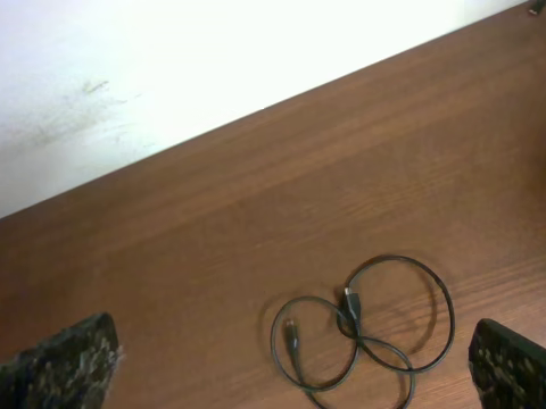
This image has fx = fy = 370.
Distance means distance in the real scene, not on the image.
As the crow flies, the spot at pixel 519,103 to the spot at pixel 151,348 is 655 millimetres.
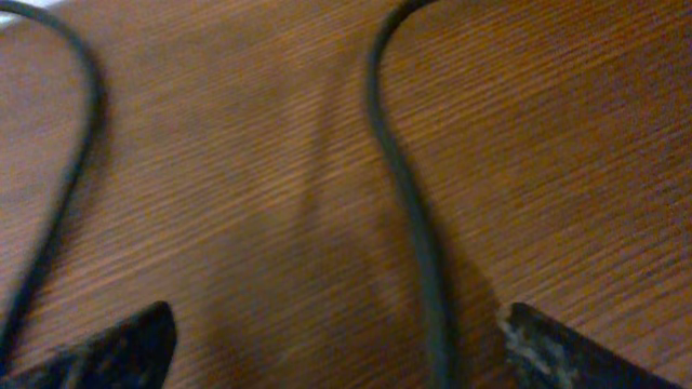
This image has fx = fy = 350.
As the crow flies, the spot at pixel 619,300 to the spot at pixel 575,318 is 14 millimetres.
